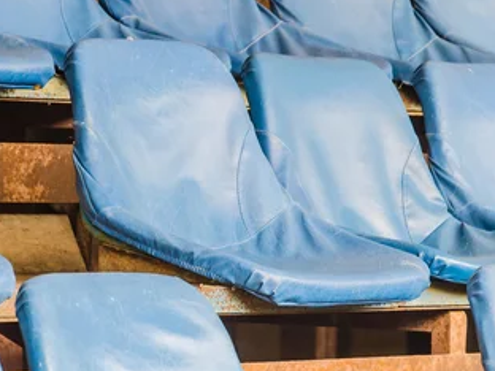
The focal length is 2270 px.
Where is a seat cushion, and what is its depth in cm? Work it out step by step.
Location: (208, 183)
Endpoints: (69, 75), (392, 300)
Size in pixels = √((392 − 69)² + (300 − 75)²) = 394 px
Physical size ≈ 58.0 cm
Depth = focal length × physical size / size in pixels = 2270 × 58.0 / 394 = 334.2 cm
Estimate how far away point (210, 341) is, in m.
2.684
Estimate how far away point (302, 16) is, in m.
3.972
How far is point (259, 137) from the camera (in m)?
3.504
